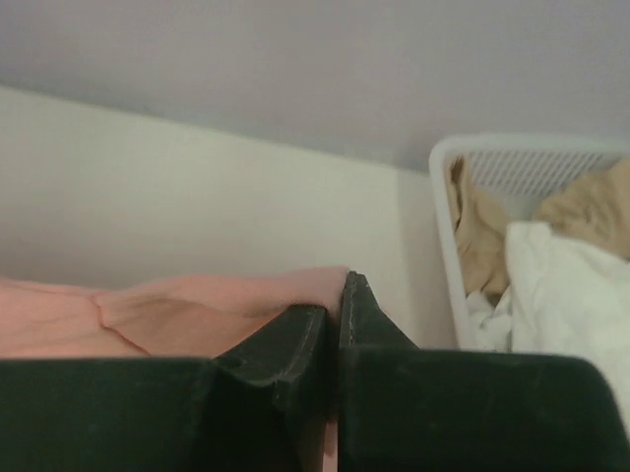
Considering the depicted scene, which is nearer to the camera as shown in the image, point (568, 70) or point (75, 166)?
point (568, 70)

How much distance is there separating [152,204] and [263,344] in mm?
429

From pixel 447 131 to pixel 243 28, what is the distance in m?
0.239

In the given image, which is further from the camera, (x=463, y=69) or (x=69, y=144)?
(x=69, y=144)

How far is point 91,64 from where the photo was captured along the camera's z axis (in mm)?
472

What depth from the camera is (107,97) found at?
516 millimetres

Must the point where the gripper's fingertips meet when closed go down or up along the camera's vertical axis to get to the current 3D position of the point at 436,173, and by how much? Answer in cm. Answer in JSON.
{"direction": "up", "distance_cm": 7.8}

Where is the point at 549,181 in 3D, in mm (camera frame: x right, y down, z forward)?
(269, -63, 460)

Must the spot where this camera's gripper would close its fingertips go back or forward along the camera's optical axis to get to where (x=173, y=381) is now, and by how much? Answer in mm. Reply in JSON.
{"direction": "back", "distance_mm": 114}

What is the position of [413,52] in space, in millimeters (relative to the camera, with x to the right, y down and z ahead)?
(92, -170, 382)

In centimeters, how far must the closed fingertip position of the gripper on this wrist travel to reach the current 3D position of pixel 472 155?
32.6

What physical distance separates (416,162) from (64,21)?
399 mm

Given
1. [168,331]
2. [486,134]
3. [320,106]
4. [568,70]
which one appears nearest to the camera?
[168,331]

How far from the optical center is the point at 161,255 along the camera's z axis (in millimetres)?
455

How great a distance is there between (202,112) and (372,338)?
1.563ft

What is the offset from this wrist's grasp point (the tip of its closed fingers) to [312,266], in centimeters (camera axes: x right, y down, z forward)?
(-0.9, 1.7, 31.6)

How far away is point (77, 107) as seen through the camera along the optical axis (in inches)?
20.30

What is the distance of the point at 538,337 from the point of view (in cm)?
39.0

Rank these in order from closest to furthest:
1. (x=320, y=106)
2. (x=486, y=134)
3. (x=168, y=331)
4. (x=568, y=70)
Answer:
(x=168, y=331) < (x=568, y=70) < (x=486, y=134) < (x=320, y=106)

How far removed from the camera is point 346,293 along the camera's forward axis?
12.0cm

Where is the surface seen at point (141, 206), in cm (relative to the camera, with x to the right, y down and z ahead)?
(-18.7, -3.2, 47.4)

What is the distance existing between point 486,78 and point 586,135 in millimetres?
141

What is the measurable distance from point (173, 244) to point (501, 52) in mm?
373

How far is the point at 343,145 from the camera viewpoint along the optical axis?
20.34 inches

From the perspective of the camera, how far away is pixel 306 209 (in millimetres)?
491

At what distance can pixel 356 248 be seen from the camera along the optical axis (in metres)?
0.478

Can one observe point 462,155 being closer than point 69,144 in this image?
Yes
